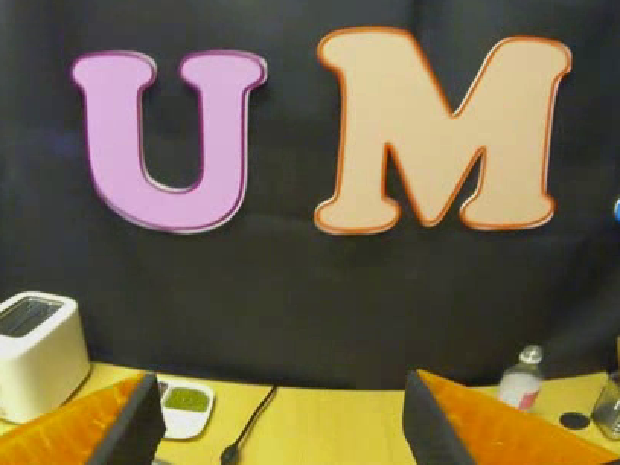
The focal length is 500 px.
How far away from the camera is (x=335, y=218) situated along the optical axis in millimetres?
651

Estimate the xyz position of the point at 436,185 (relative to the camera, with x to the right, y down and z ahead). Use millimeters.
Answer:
(167, -68, 624)

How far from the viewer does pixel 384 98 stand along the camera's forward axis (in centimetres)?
58.7

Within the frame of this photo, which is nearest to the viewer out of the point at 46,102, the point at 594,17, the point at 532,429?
the point at 532,429

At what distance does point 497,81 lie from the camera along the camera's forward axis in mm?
569

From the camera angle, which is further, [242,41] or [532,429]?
[242,41]

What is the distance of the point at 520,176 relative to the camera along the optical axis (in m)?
0.613

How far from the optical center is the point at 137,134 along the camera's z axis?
64.3cm

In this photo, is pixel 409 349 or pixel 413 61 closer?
pixel 413 61

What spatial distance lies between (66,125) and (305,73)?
371 mm

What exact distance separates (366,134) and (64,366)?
1.933 feet

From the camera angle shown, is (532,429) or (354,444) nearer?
(532,429)

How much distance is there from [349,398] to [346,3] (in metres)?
0.668

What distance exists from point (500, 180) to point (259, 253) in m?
0.354

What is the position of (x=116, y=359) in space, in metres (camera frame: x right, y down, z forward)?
(-0.331, 0.260, 0.781)

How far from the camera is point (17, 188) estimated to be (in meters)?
0.687

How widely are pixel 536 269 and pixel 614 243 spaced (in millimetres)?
138

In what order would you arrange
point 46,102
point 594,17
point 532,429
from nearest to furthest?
point 532,429 < point 594,17 < point 46,102

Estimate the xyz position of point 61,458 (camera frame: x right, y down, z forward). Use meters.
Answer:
(-0.056, 0.062, 0.092)

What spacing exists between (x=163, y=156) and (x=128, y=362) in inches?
16.41

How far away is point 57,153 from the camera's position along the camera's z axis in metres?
0.665

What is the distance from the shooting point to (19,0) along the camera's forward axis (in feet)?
1.928

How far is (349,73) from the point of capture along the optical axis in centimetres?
58.1
